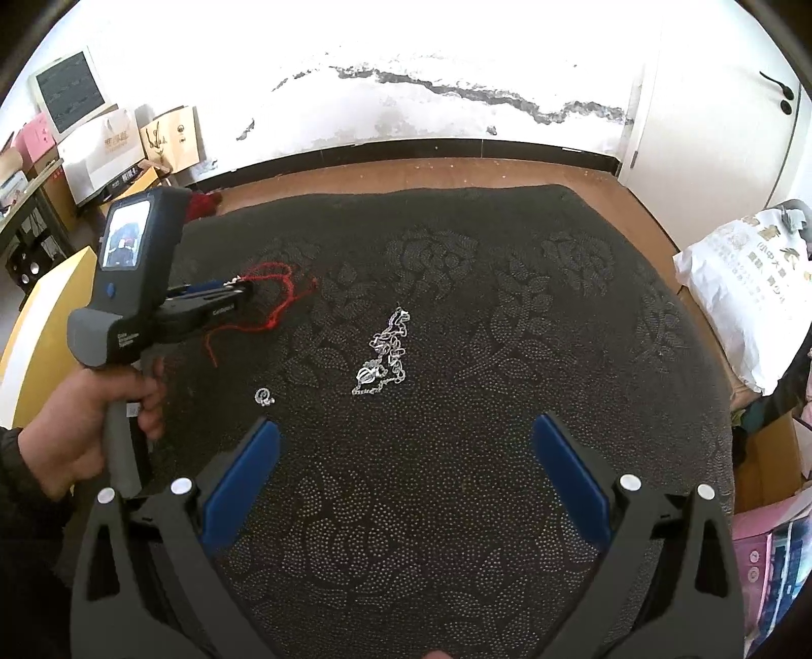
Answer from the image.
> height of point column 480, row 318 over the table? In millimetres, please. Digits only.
0
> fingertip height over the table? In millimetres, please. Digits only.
76
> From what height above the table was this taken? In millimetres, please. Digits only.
203
